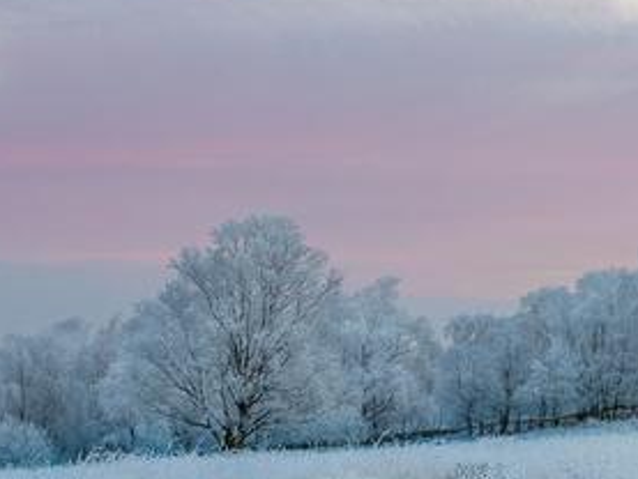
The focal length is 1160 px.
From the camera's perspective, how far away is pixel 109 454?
756 inches

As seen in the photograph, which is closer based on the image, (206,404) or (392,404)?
(206,404)

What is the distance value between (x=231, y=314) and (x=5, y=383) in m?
49.8

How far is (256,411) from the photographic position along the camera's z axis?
3840 cm

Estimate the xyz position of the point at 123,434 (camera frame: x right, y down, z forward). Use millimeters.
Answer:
(-10135, 10359, 65930)

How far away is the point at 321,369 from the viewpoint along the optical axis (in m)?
39.1

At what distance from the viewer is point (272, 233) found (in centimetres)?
3795

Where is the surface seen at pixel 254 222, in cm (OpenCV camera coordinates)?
(-196, -57, 3811)

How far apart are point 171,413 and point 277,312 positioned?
4908 millimetres

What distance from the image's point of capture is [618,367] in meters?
72.4

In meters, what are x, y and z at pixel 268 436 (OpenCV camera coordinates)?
(-1.67, 7.01, 42.91)

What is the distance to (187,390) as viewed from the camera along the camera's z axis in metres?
37.9

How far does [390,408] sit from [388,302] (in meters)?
11.6

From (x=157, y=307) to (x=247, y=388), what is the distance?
21.2ft

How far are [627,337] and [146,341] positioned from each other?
1499 inches

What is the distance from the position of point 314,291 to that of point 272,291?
4.34 feet

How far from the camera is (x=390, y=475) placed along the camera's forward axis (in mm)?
13295

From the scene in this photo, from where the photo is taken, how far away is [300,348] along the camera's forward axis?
3748 centimetres

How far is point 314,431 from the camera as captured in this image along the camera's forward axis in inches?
2119
